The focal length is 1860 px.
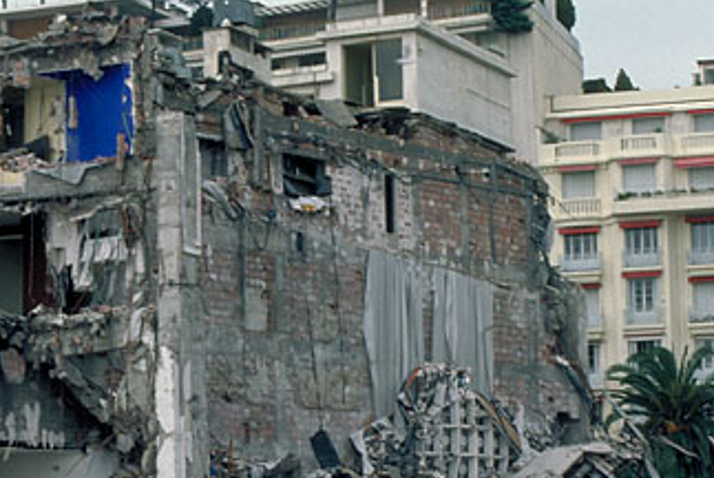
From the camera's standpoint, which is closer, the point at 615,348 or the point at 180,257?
the point at 180,257

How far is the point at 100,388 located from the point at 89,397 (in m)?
0.35

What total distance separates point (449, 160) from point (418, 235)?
232cm

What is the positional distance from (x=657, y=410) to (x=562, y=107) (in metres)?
22.6

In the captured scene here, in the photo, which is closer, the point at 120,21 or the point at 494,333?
the point at 120,21

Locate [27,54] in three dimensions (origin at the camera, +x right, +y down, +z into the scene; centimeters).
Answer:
(-678, -379, 3877)

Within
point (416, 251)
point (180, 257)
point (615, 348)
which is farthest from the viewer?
point (615, 348)

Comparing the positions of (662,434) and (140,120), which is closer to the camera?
(140,120)

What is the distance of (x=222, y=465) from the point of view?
1454 inches

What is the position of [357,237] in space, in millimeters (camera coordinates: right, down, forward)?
(2, -22, 41678)

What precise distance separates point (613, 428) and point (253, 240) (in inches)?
1313

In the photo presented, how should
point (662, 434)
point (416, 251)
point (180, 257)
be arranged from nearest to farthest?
point (180, 257) < point (416, 251) < point (662, 434)

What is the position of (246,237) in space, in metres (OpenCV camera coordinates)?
(-2.28, -0.02, 38.55)

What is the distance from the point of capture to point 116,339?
3717 centimetres

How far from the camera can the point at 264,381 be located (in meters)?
38.6

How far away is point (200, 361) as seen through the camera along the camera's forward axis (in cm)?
3678

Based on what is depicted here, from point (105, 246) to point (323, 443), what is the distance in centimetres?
645

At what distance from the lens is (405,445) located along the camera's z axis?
4095cm

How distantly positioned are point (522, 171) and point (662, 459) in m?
14.5

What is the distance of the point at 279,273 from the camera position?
129 feet

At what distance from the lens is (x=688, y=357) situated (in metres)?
63.9

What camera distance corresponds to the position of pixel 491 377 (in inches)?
1793

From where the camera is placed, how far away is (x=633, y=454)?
141 ft
